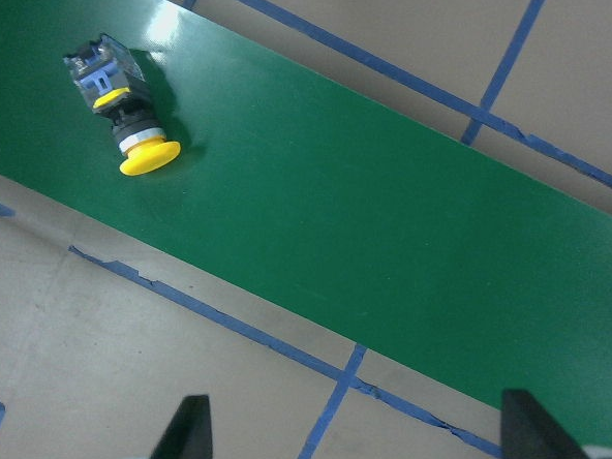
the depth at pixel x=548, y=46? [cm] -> I'd say 37.3 centimeters.
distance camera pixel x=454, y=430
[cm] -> Its depth is about 40.0 centimeters.
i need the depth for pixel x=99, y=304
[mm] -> It's 401 millimeters away.
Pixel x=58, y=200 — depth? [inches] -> I'd estimate 12.6 inches.
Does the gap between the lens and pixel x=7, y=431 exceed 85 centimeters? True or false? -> false
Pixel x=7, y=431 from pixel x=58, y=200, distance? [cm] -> Looks like 23.1 centimeters.
